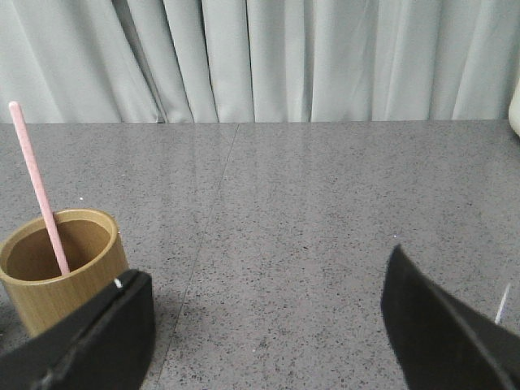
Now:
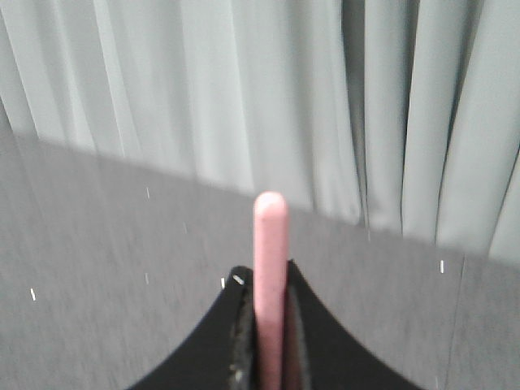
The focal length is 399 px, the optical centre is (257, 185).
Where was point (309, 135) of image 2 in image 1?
[98, 54]
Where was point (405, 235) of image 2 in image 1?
[196, 120]
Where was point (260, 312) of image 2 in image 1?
moved
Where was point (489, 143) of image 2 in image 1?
[227, 29]
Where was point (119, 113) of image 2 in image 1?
out of view
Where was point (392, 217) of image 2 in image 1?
[183, 109]
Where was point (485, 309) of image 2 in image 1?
[249, 147]
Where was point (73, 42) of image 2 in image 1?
out of view
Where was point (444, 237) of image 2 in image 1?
[223, 115]
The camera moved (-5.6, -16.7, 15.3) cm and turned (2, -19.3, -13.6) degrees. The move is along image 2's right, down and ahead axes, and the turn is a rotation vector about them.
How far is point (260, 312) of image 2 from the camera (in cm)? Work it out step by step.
In image 1: it moved, so can't triangulate
Depth: about 9.0 cm
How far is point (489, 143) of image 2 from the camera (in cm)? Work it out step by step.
In image 1: (227, 29)
Lens distortion: small
Without the rotation = (227, 29) rotated by (-2, 19.3, 13.6) degrees = (400, 51)
Shift in y = 51 - 143 = -92 px
Pixels from centre = 51 - 185 = -134 px
Depth = (focal length * move down - pixels from centre * move ahead) / shift = (399 * (-16.7) - (-134) * 15.3) / (-92) = (-6663.3 - (-2050.2)) / (-92) = -4613.1 / (-92) = 50.1 cm
